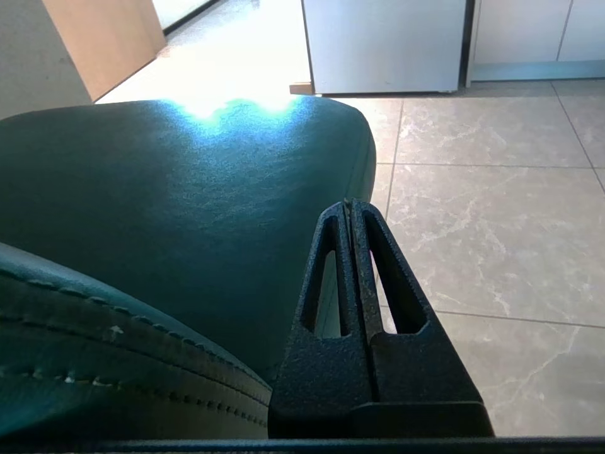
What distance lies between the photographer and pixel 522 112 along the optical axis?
4.776ft

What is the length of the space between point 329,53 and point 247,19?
1.635 meters

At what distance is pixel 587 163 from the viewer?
118.4 cm

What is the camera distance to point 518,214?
1063mm

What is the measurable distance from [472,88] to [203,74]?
4.524 feet

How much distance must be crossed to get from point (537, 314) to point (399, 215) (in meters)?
0.435

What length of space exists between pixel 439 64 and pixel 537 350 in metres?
1.187

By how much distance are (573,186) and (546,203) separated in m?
0.120

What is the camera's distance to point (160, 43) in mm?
2659

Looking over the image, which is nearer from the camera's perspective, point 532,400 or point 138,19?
point 532,400

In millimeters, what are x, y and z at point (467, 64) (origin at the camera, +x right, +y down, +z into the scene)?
(654, -640, 1568)

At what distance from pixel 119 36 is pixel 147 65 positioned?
0.765ft

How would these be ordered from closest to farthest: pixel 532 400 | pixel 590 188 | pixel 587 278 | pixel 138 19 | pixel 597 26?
pixel 532 400 < pixel 587 278 < pixel 590 188 < pixel 597 26 < pixel 138 19

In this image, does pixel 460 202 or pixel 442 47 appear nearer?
pixel 460 202

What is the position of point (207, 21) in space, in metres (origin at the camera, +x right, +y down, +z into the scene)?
(-0.727, -1.575, 3.126)

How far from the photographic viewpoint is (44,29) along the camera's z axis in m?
0.665

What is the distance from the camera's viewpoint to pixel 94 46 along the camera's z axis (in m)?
2.130

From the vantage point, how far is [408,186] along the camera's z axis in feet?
4.028

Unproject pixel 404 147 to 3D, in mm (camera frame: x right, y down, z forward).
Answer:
(358, -275, 1399)

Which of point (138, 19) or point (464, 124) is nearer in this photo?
point (464, 124)

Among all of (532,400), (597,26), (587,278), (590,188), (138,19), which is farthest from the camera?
(138,19)

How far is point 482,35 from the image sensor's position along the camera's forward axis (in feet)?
5.015

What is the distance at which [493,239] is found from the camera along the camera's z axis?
1009 millimetres
